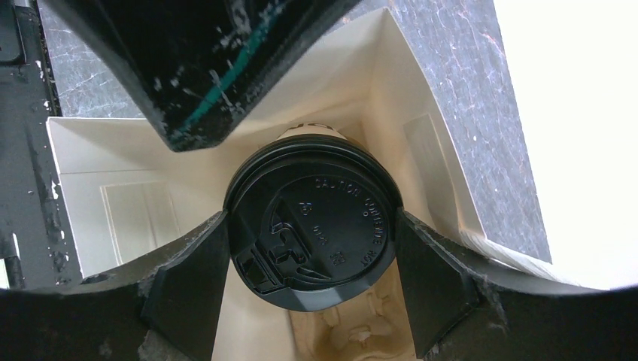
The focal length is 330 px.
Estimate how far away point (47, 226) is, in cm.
26.9
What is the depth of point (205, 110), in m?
0.069
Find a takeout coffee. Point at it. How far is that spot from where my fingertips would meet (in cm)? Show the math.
Where the fingertips would meet: at (313, 218), depth ≈ 15.0 cm
Takeout coffee: at (316, 218), depth ≈ 14.4 cm
Forward = object depth − fingertip depth = 14.4 − 15.0 = -0.6 cm
Right of the fingertips ≈ 0.1 cm
Down from the fingertips ≈ -0.1 cm
Straight-line distance = √(forward² + right² + down²) = √((-0.6)² + 0.1² + (-0.1)²) = 0.6 cm
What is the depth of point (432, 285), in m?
0.100
